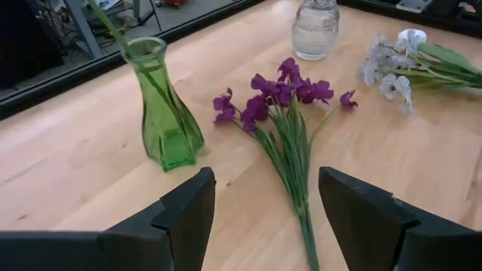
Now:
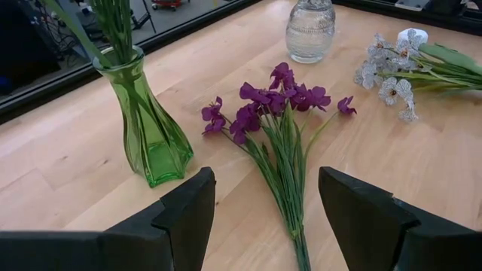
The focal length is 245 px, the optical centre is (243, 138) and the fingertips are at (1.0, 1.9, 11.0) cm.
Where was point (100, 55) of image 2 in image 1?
[126, 45]
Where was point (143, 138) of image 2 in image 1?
[160, 126]
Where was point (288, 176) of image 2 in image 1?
[294, 160]
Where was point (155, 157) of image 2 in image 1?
[170, 143]
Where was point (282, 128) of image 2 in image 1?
[288, 118]
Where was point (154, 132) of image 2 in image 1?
[170, 120]
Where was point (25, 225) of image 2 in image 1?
[52, 200]
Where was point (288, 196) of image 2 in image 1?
[295, 179]
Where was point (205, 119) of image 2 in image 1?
[216, 109]
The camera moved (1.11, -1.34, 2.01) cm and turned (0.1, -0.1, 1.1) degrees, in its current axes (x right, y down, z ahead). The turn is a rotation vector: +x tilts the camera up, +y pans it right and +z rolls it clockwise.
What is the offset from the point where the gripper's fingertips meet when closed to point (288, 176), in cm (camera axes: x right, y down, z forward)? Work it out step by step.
In image 1: (294, 160)
Lens distortion: small, but there's too little parallax to triangulate reliably
Depth ≈ 23.8 cm
Right of the camera = (x - centre x) * depth / focal length = (288 - 243) * 23.8 / 245 = 4.4 cm
Down from the camera = (y - centre y) * depth / focal length = (176 - 138) * 23.8 / 245 = 3.7 cm
Offset = (right, down, depth) - fingertips = (4.4, 3.7, 23.8) - (1.0, 1.9, 11.0) = (3.4, 1.8, 12.8) cm
Between the fingers? no
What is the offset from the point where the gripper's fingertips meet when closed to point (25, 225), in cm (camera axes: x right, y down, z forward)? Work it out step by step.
In image 1: (52, 200)
Lens distortion: small
Corrected for the turn = (52, 200) rotated by (-0.1, 0.1, -1.1) degrees = (54, 204)
Disparity in x = 54 - 25 = 29 px
Pixels from centre = 54 - 243 = -189 px
Depth = (focal length * move right - pixels from centre * move ahead) / disparity = (245 * 1.11 - (-189) * 2.01) / 29 = (271.95 - (-379.89)) / 29 = 651.84 / 29 = 22.5 cm
Right of the camera ≈ -20.3 cm
Down from the camera ≈ 8.2 cm
Offset = (right, down, depth) - fingertips = (-20.3, 8.2, 22.5) - (1.0, 1.9, 11.0) = (-21.3, 6.3, 11.5) cm
Between the fingers? no
